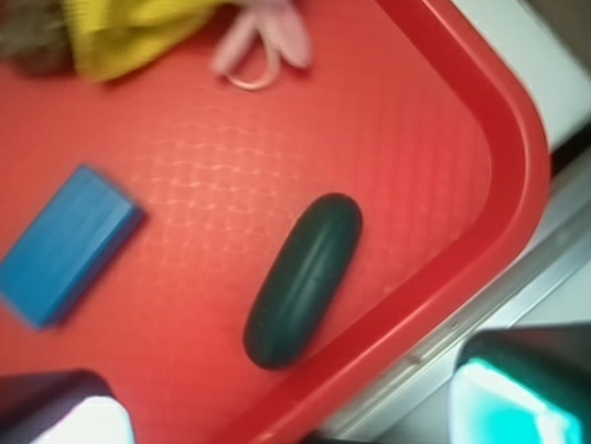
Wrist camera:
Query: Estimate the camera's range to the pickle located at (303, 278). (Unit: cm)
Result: 17.8
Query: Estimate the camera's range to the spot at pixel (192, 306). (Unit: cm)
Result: 19.3
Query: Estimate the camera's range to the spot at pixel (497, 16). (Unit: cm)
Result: 21.3
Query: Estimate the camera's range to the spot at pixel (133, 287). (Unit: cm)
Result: 19.4
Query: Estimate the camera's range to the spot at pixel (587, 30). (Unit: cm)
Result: 19.3
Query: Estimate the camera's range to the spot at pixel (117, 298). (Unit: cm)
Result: 19.3
